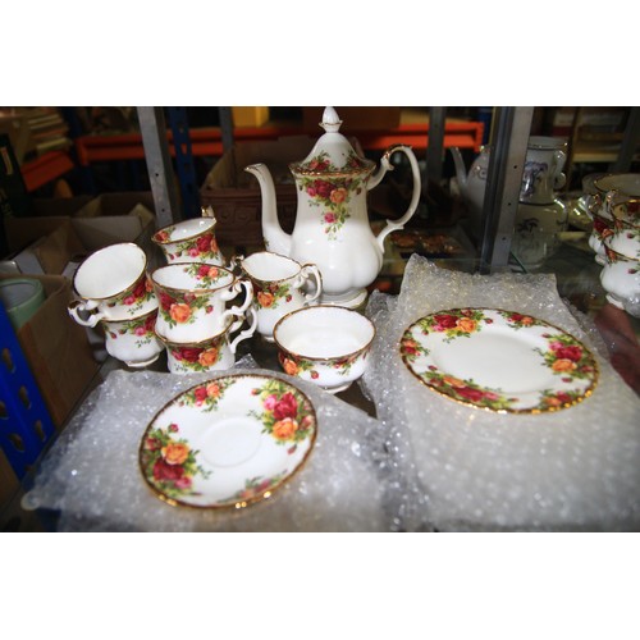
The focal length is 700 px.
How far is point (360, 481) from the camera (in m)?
0.583
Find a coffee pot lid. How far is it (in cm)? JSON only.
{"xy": [332, 151], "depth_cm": 71.9}
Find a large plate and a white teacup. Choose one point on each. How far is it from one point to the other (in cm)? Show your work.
Large plate: at (498, 360), depth: about 67.0 cm
White teacup: at (196, 300), depth: about 65.0 cm
Difference in the image plane: about 29.0 cm
Depth difference = 67.0 - 65.0 = 2.0 cm
Distance = sqrt(difference in the image plane^2 + depth difference^2) = sqrt(29.0^2 + 2.0^2) = 29.1 cm
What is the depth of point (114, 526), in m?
0.568
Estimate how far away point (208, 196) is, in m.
0.897
